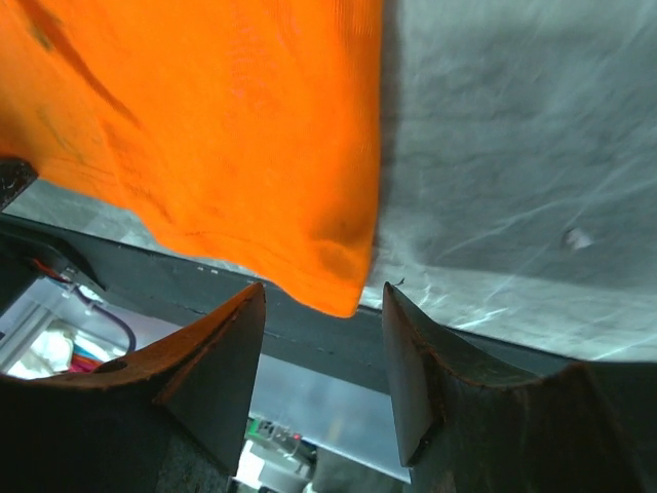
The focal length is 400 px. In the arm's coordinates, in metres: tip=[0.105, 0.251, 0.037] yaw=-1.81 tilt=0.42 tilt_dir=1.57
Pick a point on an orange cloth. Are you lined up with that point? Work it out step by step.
Orange cloth: pixel (216, 118)
Spot straight below the gripper: (341, 257)
Offset right in the image ≈ -0.044 m
Offset up in the image ≈ 0.052 m
Image right, in the arm's axes = (cos(yaw), sin(yaw)) = (cos(-1.81), sin(-1.81)) = (-0.237, -0.972)
Image up, in the arm's axes = (-sin(yaw), cos(yaw)) = (0.972, -0.237)
Move = offset right * image right + offset up * image up = -0.044 * (-0.237, -0.972) + 0.052 * (0.972, -0.237) = (0.061, 0.030) m
New position = tip + move = (0.105, 0.251) + (0.061, 0.030) = (0.166, 0.281) m
Length of the move = sqrt(0.061^2 + 0.030^2) = 0.068 m
Lined up (within 0.02 m)? 0.068 >= 0.02, so no
